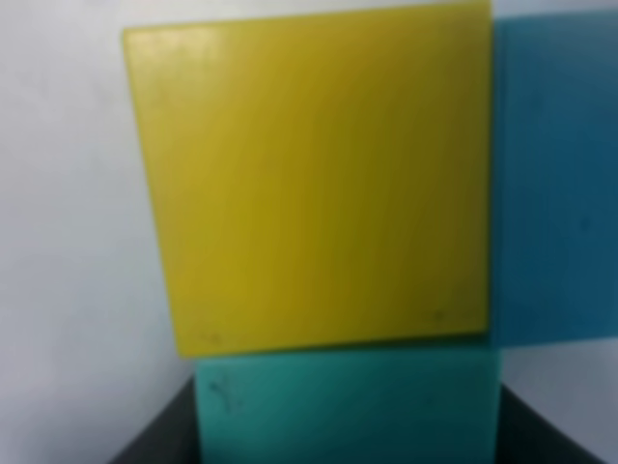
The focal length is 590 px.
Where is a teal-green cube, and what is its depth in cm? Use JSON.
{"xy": [393, 405], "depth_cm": 9.2}
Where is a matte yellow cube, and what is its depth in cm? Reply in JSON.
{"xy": [316, 145], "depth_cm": 8.0}
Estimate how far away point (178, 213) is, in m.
0.082
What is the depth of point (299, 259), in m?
0.085
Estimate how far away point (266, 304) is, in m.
0.087
